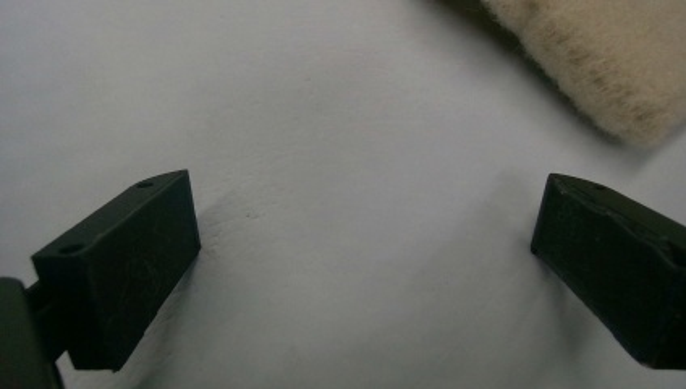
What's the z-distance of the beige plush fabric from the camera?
4.3 inches.
